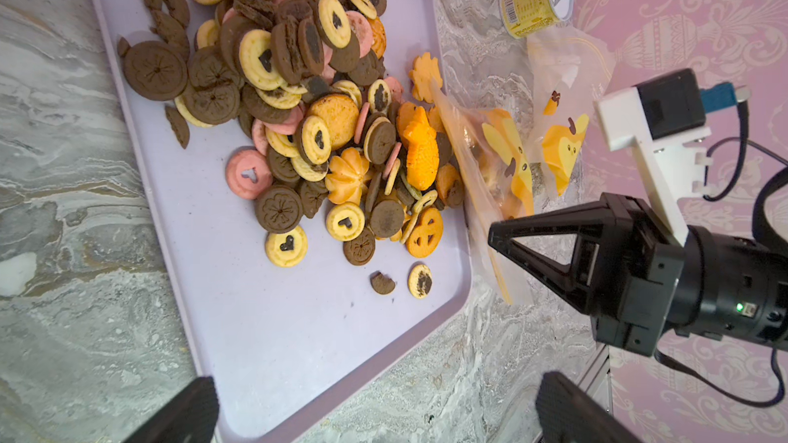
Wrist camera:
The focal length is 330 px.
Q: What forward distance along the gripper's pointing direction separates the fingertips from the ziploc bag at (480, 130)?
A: Still 26.4 cm.
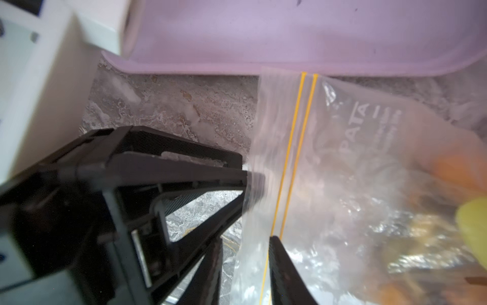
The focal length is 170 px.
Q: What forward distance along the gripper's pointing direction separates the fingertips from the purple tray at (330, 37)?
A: Still 7.1 cm.
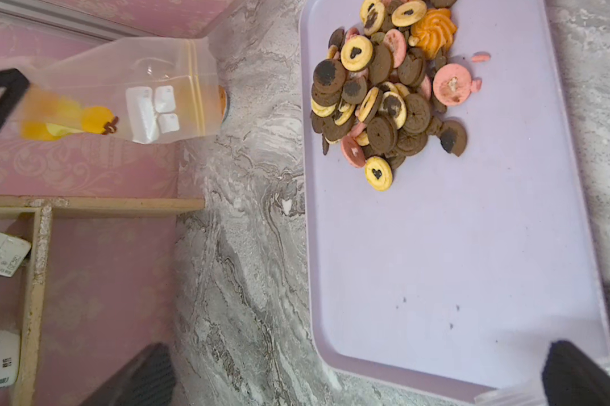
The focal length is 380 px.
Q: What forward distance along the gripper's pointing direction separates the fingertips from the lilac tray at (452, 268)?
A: Still 16.2 cm.
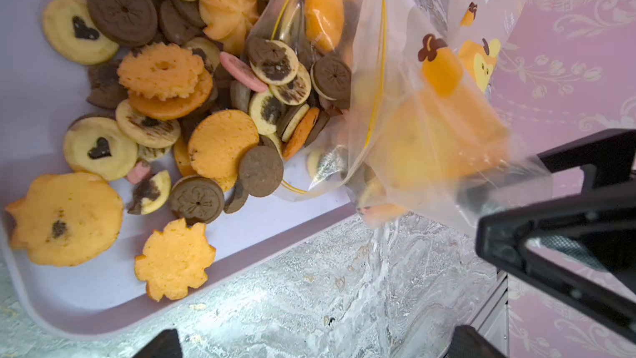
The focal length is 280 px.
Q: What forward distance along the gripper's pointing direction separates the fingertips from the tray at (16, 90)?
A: Still 7.1 cm.
